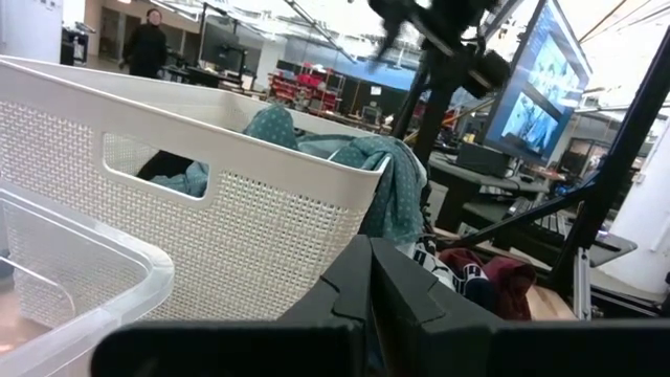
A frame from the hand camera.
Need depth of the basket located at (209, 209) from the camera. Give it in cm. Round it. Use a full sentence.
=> Along the camera's viewing axis, the basket located at (209, 209) is 23 centimetres out.
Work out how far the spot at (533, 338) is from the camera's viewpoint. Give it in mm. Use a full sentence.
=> The z-distance from the camera to the spot at (533, 338) is 35 millimetres.
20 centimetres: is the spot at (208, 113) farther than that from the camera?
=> Yes
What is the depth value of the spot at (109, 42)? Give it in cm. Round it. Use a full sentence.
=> The camera is separated from the spot at (109, 42) by 430 centimetres.
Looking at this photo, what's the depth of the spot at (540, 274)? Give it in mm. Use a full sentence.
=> The camera is separated from the spot at (540, 274) by 698 millimetres.
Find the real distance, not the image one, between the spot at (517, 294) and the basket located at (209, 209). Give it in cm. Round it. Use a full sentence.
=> The actual distance between the spot at (517, 294) and the basket located at (209, 209) is close to 46 centimetres.
